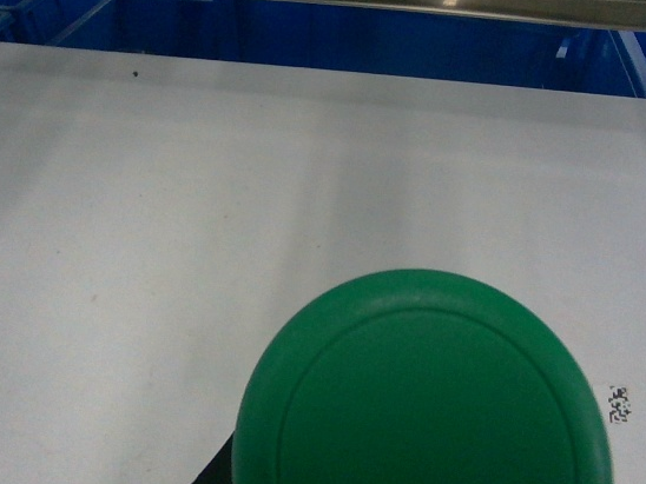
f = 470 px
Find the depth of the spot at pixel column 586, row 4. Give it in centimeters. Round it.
Approx. 27 cm
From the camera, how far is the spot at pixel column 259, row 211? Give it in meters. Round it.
Approx. 0.30 m
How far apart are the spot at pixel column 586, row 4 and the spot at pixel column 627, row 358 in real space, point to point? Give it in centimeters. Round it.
Approx. 21 cm
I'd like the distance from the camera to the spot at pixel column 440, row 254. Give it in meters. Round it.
Approx. 0.28 m
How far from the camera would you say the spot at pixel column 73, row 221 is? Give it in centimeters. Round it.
Approx. 31 cm
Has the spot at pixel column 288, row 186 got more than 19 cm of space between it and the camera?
Yes
